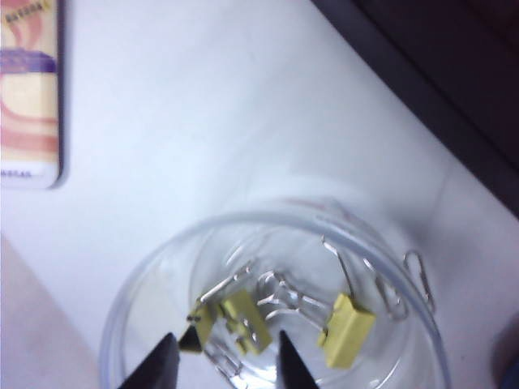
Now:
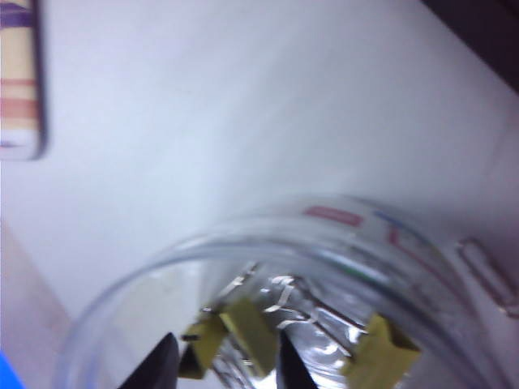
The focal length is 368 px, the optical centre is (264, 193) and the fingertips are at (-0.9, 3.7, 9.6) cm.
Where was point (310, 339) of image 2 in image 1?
[294, 322]
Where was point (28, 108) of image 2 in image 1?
[49, 143]
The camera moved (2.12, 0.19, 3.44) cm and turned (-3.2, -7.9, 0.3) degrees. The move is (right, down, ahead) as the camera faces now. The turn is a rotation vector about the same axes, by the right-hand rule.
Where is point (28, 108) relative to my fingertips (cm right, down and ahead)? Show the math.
Match in image 1: (49, 143)
Lens distortion: small
With the camera's turn undone = (49, 143) rotated by (3.2, 7.9, -0.3) degrees = (111, 127)
Disparity in x = 111 − 28 = 83 px
Pixels from centre = 111 − 264 = -153 px
Depth = (focal length × move right − pixels from centre × move ahead) ÷ disparity = (368 × 2.12 − (-153) × 3.44) ÷ 83 = (780.16 − (-526.32)) ÷ 83 = 1306.48 ÷ 83 = 15.7 cm
Right of the camera = (x − centre x) × depth ÷ focal length = (28 − 264) × 15.7 ÷ 368 = -10.1 cm
Down from the camera = (y − centre y) × depth ÷ focal length = (108 − 193) × 15.7 ÷ 368 = -3.6 cm
From the fingertips = (right, down, depth) − fingertips = (-10.1, -3.6, 15.7) − (-0.9, 3.7, 9.6) = (-9.2, -7.3, 6.1) cm
Between the fingers? no
